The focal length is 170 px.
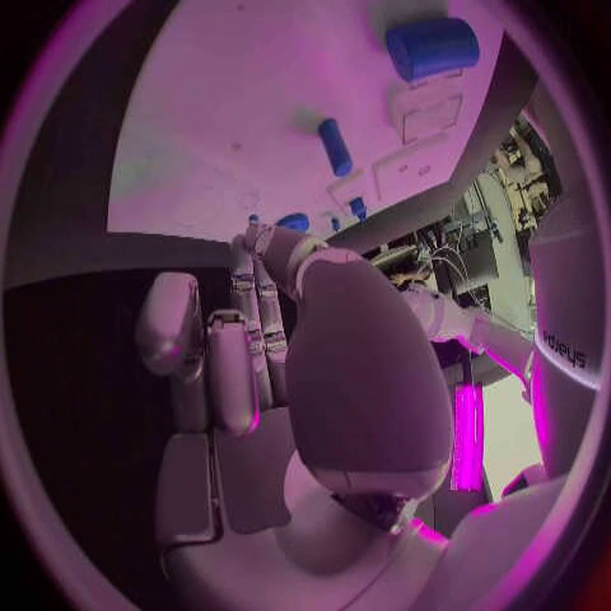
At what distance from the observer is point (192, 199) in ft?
0.46

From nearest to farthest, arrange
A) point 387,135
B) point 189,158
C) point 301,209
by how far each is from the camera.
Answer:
point 189,158
point 387,135
point 301,209

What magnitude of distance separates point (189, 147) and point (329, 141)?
0.350 ft

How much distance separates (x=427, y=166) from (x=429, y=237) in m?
0.68

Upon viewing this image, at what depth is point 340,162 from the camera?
10.4cm

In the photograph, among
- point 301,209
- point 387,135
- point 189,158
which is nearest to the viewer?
point 189,158

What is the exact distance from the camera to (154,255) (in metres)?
0.19

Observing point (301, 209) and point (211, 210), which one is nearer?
point (211, 210)

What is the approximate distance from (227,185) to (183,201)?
0.154 ft

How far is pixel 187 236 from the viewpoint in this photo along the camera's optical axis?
7.40 inches

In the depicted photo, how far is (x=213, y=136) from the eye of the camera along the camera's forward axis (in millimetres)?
95

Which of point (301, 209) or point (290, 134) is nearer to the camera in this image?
point (290, 134)

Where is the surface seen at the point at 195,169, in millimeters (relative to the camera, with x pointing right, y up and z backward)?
(-91, 92, -113)

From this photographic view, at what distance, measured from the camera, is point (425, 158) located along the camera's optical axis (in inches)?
6.68

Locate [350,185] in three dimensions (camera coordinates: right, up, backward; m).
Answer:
(0.068, 0.134, -0.213)

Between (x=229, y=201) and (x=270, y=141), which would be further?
(x=229, y=201)

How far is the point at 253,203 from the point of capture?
0.19 metres

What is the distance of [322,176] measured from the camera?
7.26 inches

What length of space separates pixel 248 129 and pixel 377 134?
0.13 m

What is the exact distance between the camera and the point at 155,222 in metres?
0.14

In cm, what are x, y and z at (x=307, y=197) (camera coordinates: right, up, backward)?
(0.7, 11.7, -21.7)

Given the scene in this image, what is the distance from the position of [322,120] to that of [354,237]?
0.39m

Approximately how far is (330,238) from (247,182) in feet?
0.95
